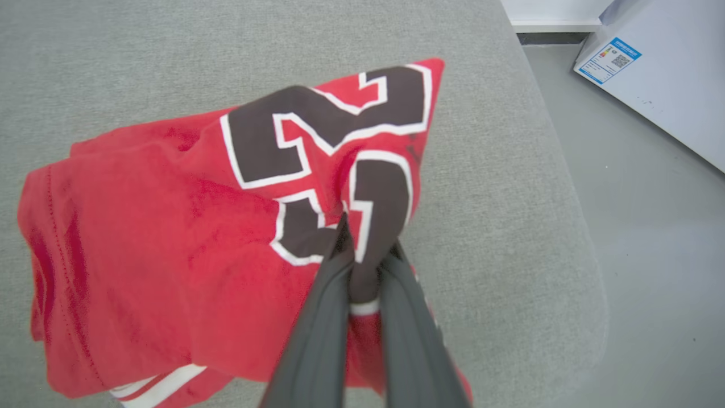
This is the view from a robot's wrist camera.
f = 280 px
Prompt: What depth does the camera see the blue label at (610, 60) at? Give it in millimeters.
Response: Approx. 597 millimeters

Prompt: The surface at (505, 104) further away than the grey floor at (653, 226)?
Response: No

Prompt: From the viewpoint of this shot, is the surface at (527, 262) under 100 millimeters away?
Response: No

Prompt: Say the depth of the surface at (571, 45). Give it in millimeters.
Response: Approx. 729 millimeters

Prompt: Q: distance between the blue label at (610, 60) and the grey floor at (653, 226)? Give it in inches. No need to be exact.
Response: Approx. 15 inches

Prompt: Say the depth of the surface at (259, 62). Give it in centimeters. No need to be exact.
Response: Approx. 21 centimeters

